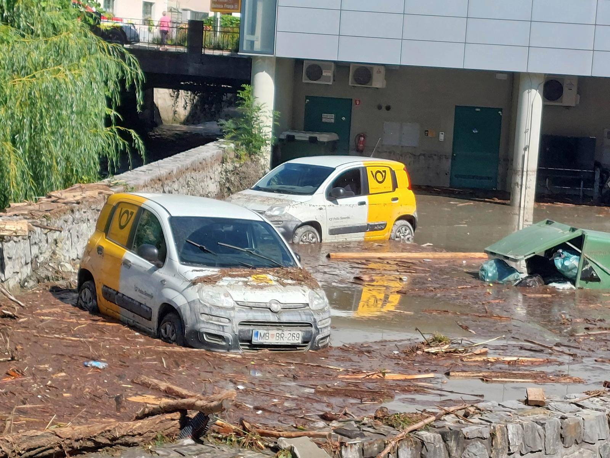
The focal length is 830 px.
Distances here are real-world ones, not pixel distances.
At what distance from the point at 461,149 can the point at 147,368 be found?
71.4ft

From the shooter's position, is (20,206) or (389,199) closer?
(20,206)

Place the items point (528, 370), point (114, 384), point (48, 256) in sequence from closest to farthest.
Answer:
point (114, 384) → point (528, 370) → point (48, 256)

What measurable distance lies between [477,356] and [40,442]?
558cm

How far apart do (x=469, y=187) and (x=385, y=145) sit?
10.5ft

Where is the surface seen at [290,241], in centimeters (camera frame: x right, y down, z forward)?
(-27, 23, 1571)

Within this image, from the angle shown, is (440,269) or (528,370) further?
(440,269)

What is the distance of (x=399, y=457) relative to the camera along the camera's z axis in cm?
625

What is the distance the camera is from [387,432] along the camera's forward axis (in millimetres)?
6406

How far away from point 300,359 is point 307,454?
119 inches

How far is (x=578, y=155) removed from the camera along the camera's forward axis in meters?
27.7

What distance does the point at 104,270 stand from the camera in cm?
996

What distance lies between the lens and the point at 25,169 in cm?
1398

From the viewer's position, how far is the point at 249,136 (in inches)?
880

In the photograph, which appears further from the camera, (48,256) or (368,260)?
(368,260)

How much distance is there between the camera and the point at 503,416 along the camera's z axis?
6.98 m

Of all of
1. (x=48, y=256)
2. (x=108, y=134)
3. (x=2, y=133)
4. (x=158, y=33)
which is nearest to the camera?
(x=48, y=256)

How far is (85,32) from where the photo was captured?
54.3 feet

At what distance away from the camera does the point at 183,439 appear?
19.5 feet

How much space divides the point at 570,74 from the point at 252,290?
16.7 metres

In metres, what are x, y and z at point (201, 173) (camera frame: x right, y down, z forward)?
(-2.33, -1.25, 18.73)

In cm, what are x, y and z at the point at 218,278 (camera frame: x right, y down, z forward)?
(-92, 52, 883)

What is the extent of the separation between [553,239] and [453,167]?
1503cm
